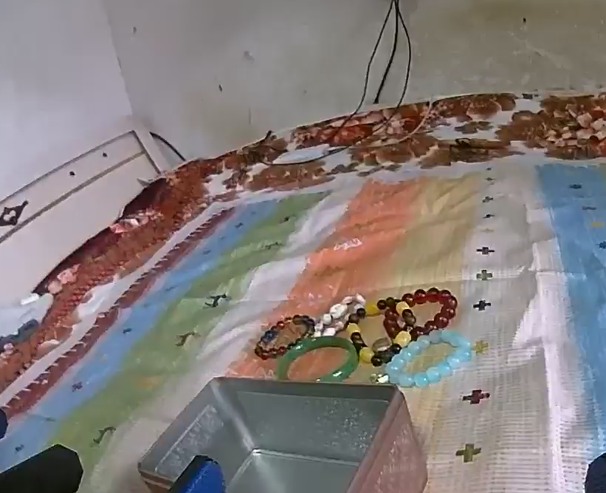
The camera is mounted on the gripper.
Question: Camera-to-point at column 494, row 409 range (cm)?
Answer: I'd say 27 centimetres.

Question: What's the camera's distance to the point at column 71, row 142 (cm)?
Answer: Looks like 124 centimetres.

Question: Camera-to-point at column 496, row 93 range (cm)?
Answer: Its depth is about 103 centimetres.

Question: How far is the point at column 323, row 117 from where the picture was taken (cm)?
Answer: It's about 128 centimetres away.

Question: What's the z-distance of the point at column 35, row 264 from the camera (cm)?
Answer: Estimated at 102 centimetres.

